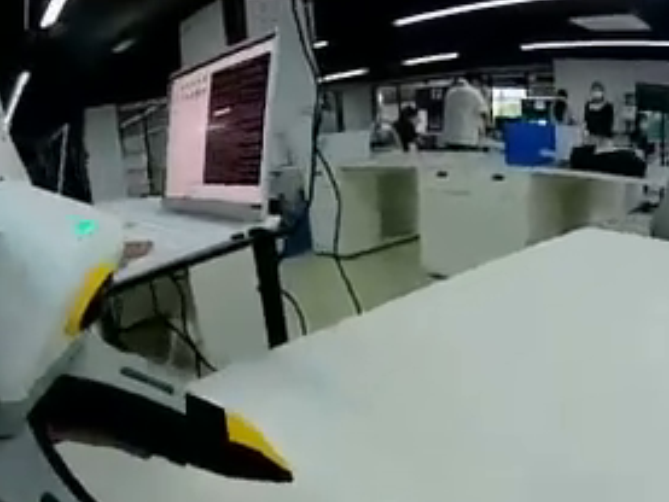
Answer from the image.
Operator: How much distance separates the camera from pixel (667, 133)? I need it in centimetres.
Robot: approximately 439.9 cm
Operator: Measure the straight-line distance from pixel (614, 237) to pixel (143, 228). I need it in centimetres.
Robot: approximately 91.7 cm
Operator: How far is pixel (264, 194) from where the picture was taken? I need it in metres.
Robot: approximately 0.621 m
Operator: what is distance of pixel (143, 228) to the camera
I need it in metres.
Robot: approximately 0.743 m
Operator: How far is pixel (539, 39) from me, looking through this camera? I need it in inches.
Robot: approximately 202.8 in
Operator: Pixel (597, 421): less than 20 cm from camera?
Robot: no
